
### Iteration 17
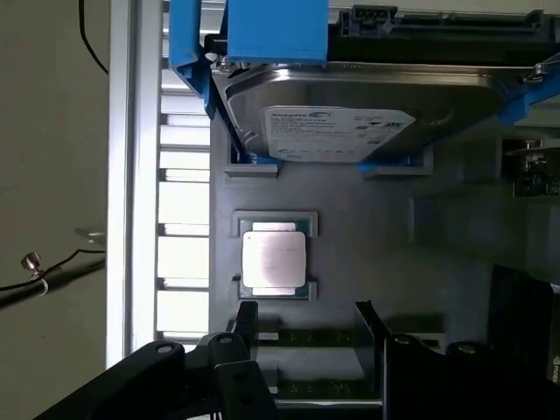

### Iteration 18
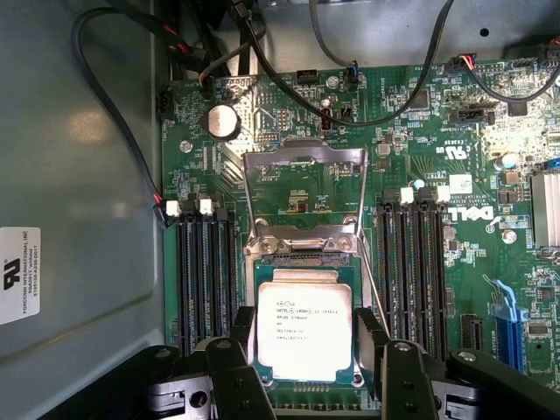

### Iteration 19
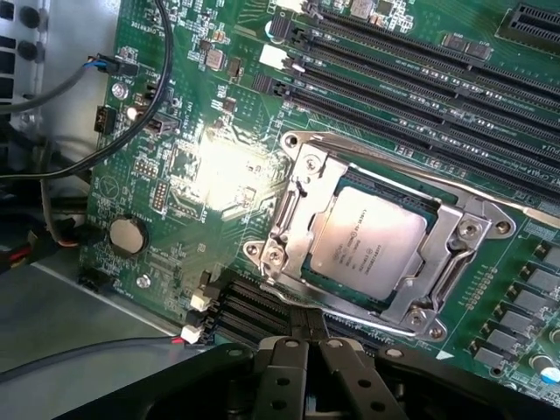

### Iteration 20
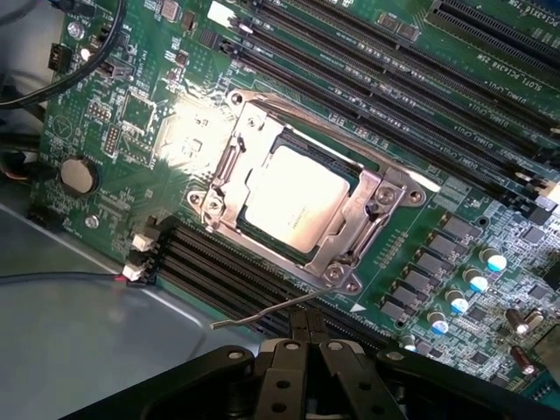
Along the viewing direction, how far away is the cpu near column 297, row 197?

160 mm.

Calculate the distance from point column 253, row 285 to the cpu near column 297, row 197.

57 mm.

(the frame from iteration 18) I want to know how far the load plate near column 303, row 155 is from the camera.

164 mm.

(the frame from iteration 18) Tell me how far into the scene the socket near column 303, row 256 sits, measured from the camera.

209 mm.

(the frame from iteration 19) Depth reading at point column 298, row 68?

136 mm.

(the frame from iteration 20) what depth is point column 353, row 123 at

151 mm.

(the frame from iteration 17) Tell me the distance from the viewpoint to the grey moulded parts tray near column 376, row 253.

241 mm.

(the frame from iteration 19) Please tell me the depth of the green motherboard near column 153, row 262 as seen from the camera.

187 mm.

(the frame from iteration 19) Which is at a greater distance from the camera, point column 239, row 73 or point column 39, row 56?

Point column 39, row 56.

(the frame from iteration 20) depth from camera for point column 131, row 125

176 mm.

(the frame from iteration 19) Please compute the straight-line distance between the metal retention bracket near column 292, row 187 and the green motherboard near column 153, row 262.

91 mm.

